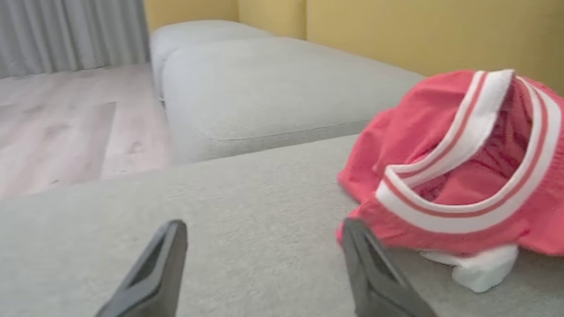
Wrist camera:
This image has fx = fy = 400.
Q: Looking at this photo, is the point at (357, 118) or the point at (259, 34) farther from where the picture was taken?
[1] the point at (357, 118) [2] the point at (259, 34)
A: [2]
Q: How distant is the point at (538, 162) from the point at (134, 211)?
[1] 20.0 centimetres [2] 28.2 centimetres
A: [2]
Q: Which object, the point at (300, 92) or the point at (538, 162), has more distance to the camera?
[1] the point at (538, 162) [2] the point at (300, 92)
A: [2]
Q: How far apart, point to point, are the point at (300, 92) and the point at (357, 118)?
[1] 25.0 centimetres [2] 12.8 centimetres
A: [2]
